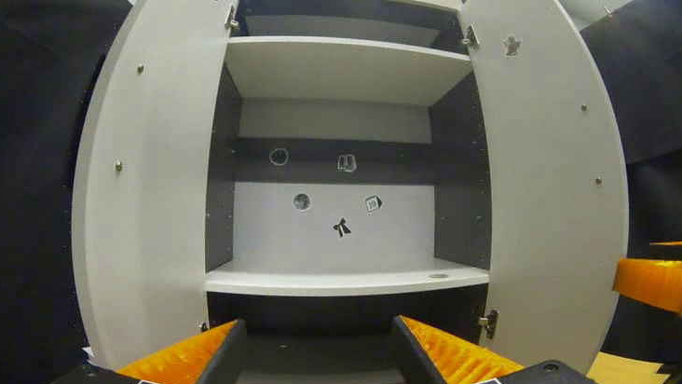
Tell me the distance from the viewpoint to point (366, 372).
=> It's about 17.1 inches away.
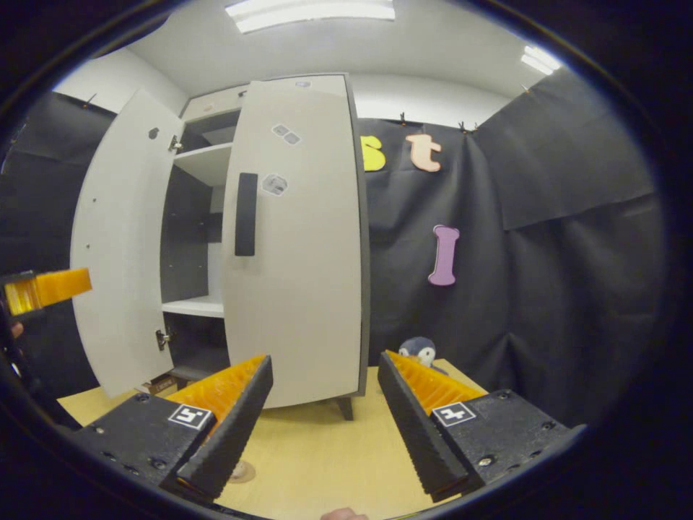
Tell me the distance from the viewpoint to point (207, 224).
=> It's about 27.5 inches away.
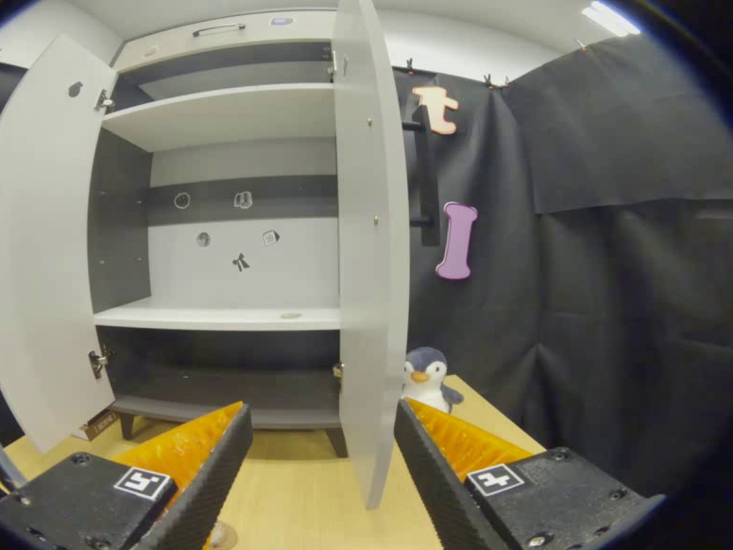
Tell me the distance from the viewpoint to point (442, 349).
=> It's about 41.9 inches away.
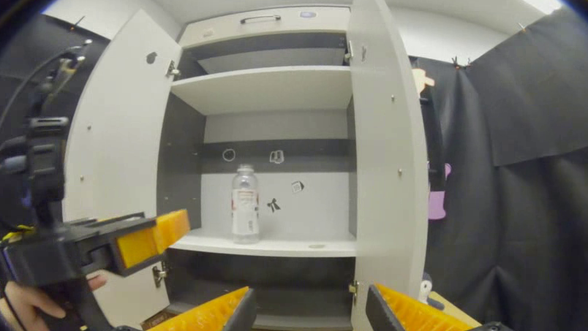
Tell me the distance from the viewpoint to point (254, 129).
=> It's about 30.6 inches away.
